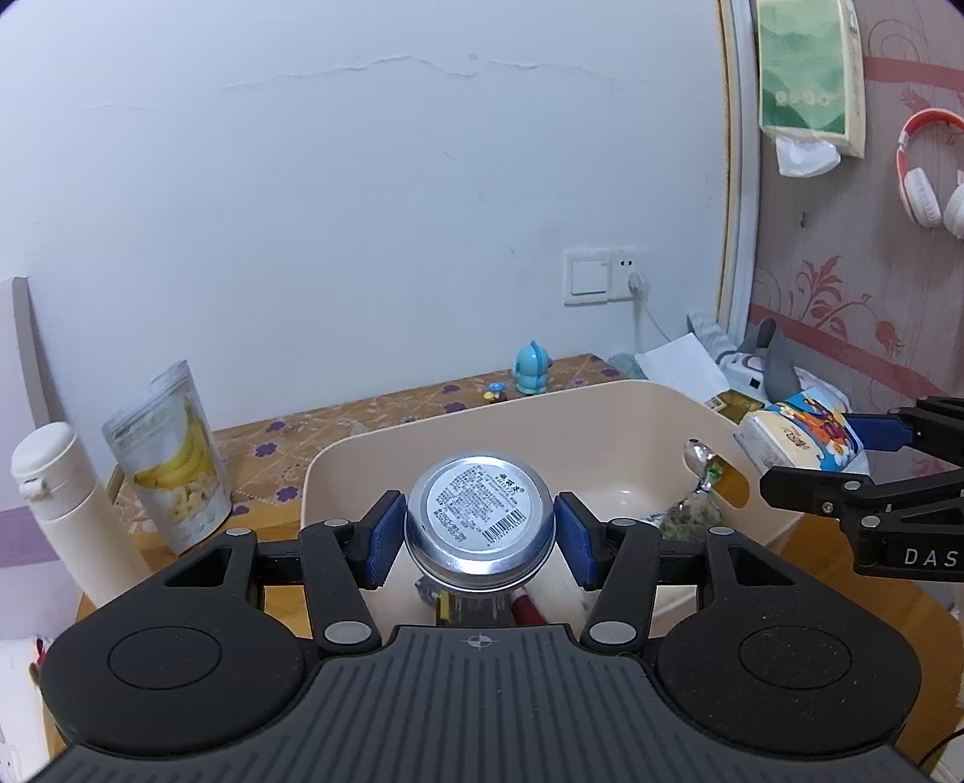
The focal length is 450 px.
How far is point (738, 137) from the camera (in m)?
0.650
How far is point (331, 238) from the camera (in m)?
0.513
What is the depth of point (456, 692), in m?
0.049
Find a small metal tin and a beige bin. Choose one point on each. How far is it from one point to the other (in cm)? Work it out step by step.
Small metal tin: at (480, 526), depth ≈ 13.0 cm
Beige bin: at (610, 444), depth ≈ 38.5 cm
Offset in the image plane ≈ 11.6 cm
Depth offset = 38.5 - 13.0 = 25.5 cm
Total distance = √(offset in the image plane² + depth offset²) = √(11.6² + 25.5²) = 28.0 cm
